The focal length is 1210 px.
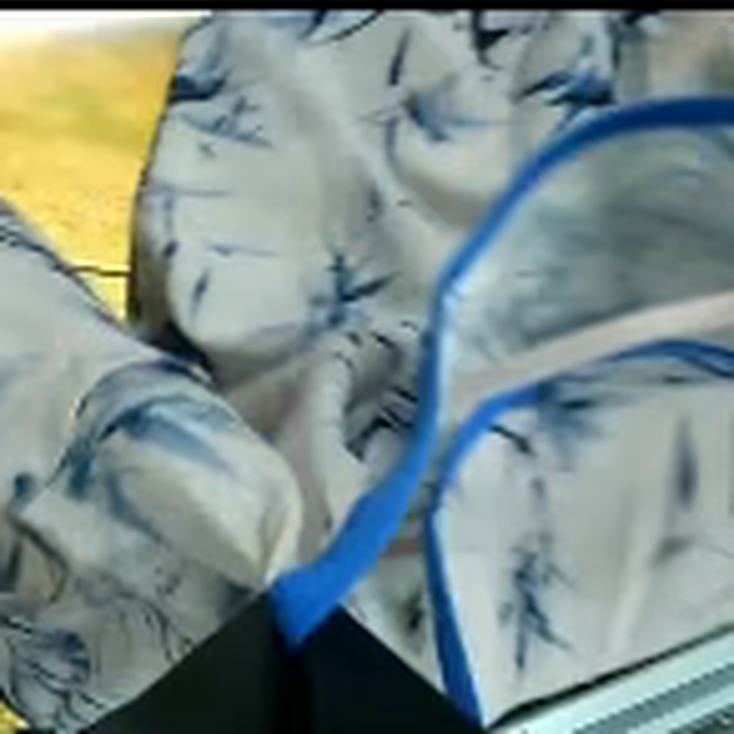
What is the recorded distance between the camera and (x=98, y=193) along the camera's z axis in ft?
1.399

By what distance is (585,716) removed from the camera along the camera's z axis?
1.629ft

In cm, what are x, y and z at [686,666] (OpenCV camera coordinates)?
(13.5, 12.7, 51.7)

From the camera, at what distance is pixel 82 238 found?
0.423m

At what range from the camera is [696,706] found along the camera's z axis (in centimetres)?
51.8

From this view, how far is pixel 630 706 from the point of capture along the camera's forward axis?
1.659 ft

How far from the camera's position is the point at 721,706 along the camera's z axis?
1.715 feet

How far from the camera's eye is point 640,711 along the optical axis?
0.507 metres

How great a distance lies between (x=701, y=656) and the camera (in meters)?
0.520

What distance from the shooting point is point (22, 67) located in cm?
41.9

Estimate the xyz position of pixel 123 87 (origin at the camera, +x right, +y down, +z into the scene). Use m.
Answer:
(-0.087, -0.100, 0.433)
